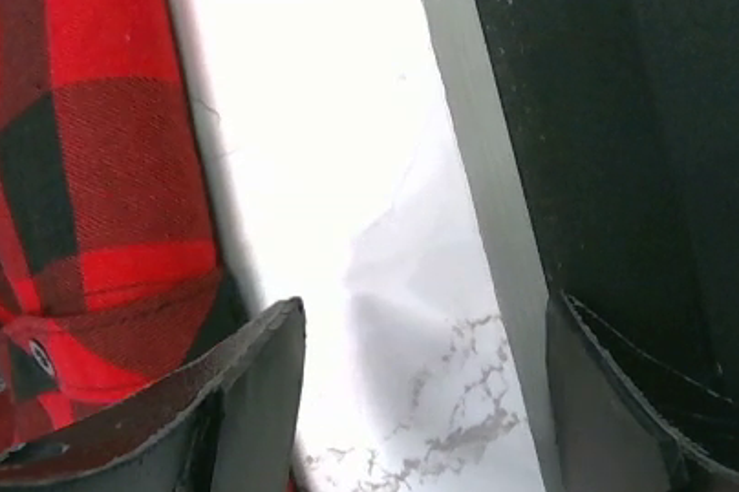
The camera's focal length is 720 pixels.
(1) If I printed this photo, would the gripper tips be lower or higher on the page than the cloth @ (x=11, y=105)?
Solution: Lower
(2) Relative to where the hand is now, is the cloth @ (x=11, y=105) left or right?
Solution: Left
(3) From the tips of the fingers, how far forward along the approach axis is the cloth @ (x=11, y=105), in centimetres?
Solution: Roughly 6.5 centimetres
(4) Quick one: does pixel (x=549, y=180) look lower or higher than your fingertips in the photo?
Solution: Higher
